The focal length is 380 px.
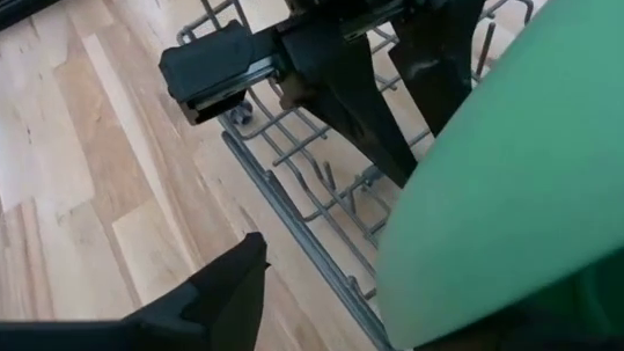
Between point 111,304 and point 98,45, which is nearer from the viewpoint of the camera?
point 111,304

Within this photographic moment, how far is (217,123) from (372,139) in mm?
212

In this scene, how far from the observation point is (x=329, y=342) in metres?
0.257

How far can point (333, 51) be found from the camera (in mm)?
163

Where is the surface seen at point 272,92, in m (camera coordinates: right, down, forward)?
(-0.038, -0.080, 0.358)

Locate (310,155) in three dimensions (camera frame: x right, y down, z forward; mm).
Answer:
(-1, -17, 321)

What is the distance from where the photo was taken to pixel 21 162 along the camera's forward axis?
36.1cm

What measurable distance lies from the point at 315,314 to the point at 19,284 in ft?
0.830

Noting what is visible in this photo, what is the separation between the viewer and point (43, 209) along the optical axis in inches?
13.12

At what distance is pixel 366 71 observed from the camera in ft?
0.555

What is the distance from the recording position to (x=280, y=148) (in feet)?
1.084

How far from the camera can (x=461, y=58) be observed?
184mm

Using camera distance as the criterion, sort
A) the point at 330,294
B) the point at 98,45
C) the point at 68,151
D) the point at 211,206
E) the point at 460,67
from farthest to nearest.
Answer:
1. the point at 98,45
2. the point at 68,151
3. the point at 211,206
4. the point at 330,294
5. the point at 460,67

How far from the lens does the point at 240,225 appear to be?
0.995 feet

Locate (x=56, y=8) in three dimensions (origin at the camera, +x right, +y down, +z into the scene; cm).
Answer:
(-33.2, -21.6, 46.8)

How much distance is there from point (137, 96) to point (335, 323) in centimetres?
29.7

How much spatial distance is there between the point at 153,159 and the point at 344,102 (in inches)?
9.42

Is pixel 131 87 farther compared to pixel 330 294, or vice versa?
pixel 131 87

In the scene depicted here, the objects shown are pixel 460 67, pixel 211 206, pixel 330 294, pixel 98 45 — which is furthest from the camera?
pixel 98 45

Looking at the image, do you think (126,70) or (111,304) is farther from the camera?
(126,70)

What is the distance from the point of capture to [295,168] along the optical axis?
0.318m

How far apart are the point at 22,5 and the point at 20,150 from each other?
0.222 metres

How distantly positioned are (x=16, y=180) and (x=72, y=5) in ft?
0.830
